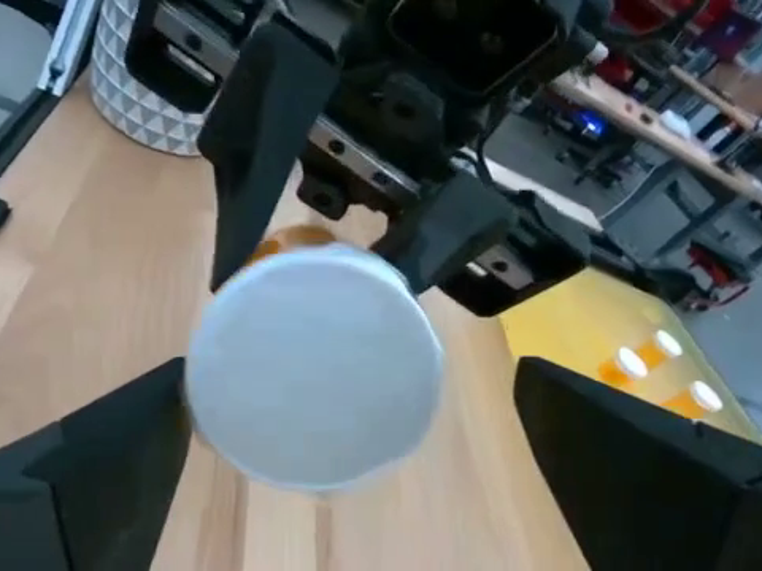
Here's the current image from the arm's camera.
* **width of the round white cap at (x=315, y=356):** 5 centimetres
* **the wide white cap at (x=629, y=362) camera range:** 41 centimetres
